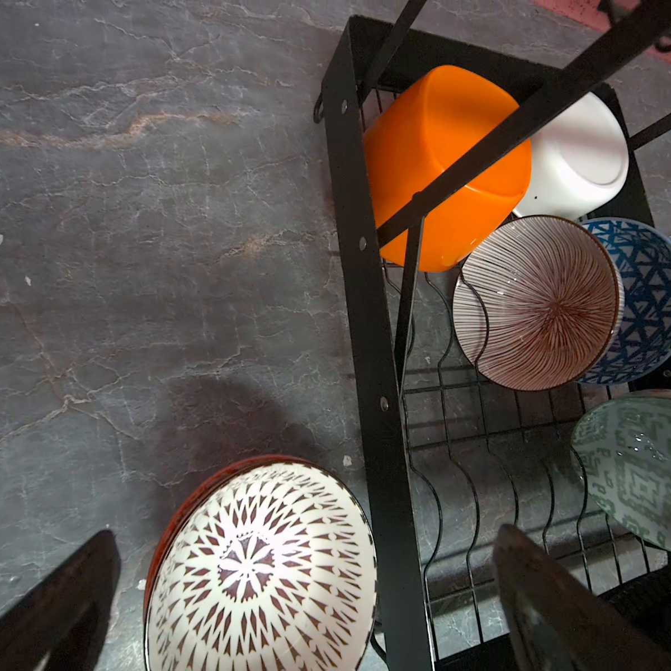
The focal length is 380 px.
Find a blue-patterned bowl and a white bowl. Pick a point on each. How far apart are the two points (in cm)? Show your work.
Blue-patterned bowl: pixel (647, 257), depth ≈ 28.0 cm
White bowl: pixel (580, 161), depth ≈ 29.8 cm
Difference across the image ≈ 8.3 cm
Depth difference = 29.8 - 28.0 = 1.8 cm
Total distance = sqrt(difference across the image^2 + depth difference^2) = sqrt(8.3^2 + 1.8^2) = 8.5 cm
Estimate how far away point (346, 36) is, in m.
0.26
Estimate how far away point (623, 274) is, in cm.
30.2
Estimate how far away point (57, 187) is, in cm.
24.3
